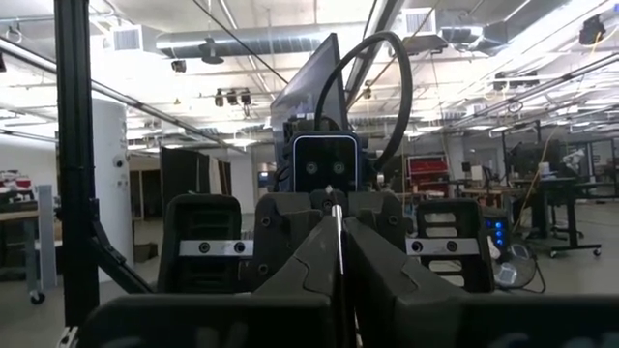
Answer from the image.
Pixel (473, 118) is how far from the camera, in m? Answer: Approx. 5.114 m.
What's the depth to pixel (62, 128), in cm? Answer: Approx. 45.9 cm.
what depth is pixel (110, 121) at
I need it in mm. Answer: Approx. 3724 mm.
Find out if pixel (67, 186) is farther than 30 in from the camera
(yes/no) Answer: No.
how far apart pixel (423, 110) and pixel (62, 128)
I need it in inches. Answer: Approx. 208.4 in.
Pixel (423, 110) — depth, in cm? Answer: Approx. 515.4 cm.
